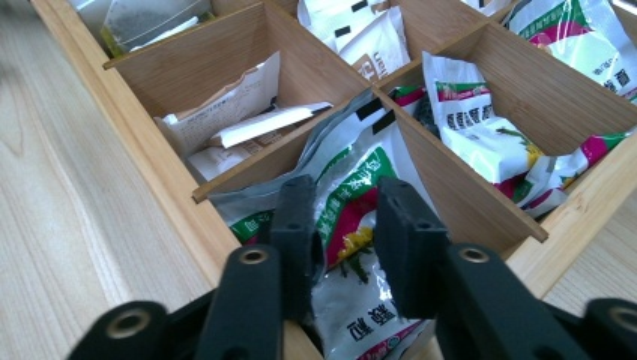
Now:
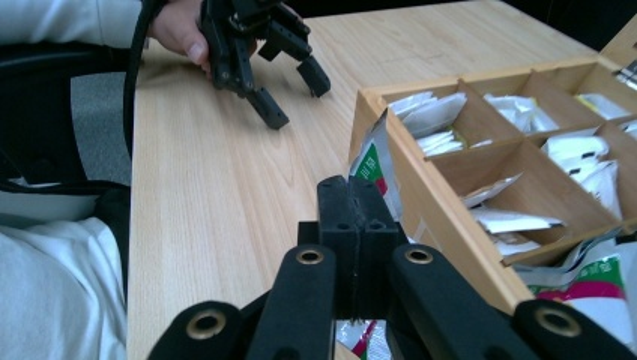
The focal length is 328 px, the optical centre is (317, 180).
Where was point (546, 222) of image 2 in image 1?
[309, 111]
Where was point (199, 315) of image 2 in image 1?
on the gripper
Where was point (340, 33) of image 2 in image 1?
out of view
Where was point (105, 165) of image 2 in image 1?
out of view
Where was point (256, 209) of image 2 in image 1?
out of view
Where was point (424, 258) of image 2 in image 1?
on the gripper
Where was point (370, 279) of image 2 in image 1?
on the gripper
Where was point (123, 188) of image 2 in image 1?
out of view
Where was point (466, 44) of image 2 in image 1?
out of view
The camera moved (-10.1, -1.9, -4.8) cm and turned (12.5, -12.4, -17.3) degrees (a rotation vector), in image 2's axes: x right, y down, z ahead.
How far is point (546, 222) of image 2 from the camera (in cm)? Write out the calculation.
Match in image 1: (309, 111)
Lens distortion: small
Corrected for the turn = (309, 111) rotated by (-12.5, 12.4, 17.3) degrees = (390, 194)
Shift in x = 390 - 546 = -156 px
Pixels from centre = 390 - 317 = 73 px
Depth = (focal length * move right - pixels from centre * move ahead) / shift = (328 * (-10.1) - 73 * (-4.8)) / (-156) = (-3312.8 - (-350.4)) / (-156) = -2962.4 / (-156) = 19.0 cm
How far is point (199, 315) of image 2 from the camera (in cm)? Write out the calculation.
Match in image 1: it moves with the camera, so can't triangulate
Estimated depth ~ 5.6 cm
